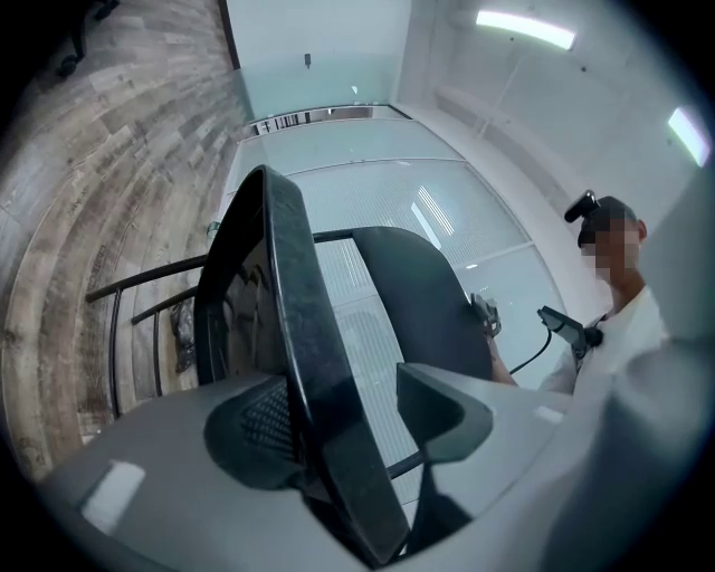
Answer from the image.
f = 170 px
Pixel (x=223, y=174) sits 1074 millimeters from the camera.
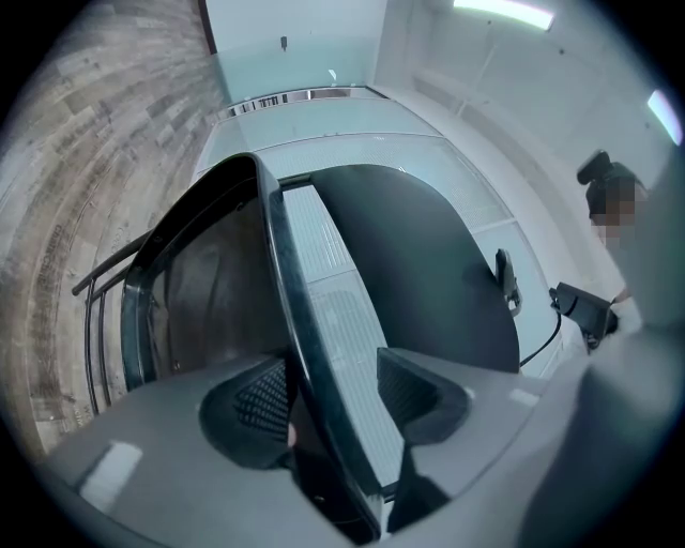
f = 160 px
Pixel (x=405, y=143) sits 1024 millimeters from the camera.
